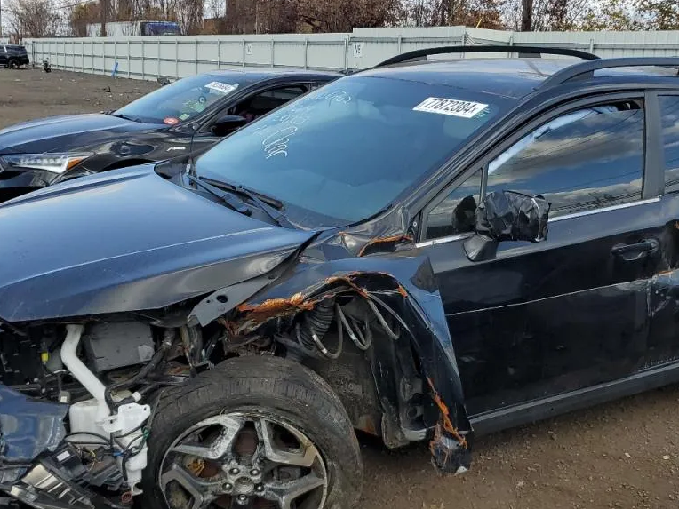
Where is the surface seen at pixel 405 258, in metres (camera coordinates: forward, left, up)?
(3.10, -0.25, -0.01)

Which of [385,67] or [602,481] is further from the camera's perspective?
[385,67]

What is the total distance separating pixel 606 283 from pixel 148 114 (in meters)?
5.72

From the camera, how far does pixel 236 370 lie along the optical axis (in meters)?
2.95

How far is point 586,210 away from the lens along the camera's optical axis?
356 cm

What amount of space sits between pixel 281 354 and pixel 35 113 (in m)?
21.7

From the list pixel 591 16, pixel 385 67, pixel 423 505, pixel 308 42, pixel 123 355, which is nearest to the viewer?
pixel 123 355

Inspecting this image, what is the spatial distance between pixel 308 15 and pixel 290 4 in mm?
2228

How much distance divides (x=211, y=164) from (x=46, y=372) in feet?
5.58

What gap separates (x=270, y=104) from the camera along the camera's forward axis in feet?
26.0

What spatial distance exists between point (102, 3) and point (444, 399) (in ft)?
194

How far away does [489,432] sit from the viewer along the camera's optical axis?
11.3ft

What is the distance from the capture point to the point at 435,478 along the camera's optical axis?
12.1 feet

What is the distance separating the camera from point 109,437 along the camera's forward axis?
2767 millimetres

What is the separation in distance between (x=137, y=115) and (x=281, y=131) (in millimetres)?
4348

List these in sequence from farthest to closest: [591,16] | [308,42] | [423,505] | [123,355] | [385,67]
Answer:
[591,16], [308,42], [385,67], [423,505], [123,355]

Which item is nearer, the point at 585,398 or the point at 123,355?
the point at 123,355

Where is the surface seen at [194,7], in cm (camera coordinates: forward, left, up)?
(6207, 1076, 1829)

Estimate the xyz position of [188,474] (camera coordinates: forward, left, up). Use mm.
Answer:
(2945, 548, -802)

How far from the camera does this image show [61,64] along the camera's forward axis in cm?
5826

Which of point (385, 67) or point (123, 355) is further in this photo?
point (385, 67)

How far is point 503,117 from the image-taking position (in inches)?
135

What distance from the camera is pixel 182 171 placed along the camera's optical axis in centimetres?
423
